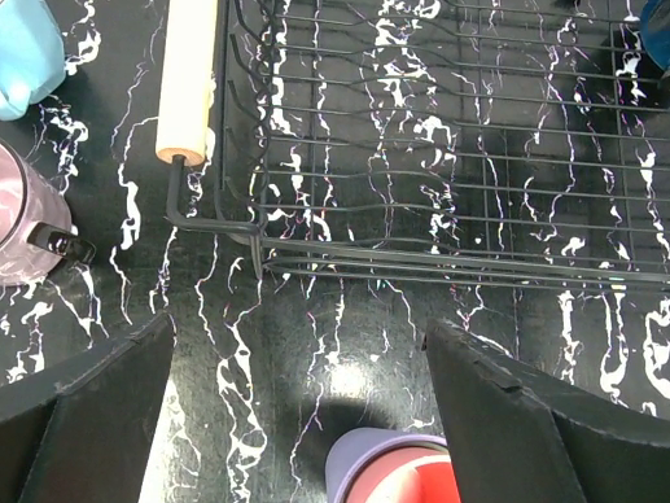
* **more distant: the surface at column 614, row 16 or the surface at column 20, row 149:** surface at column 614, row 16
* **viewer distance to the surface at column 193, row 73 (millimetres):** 191
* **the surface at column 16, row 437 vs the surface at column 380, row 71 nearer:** surface at column 16, row 437
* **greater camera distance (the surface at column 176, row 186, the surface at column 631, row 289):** surface at column 631, row 289
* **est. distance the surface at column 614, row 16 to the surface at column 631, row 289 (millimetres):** 249
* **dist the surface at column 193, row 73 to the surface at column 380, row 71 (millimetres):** 266
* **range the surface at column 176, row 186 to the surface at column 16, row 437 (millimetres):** 130
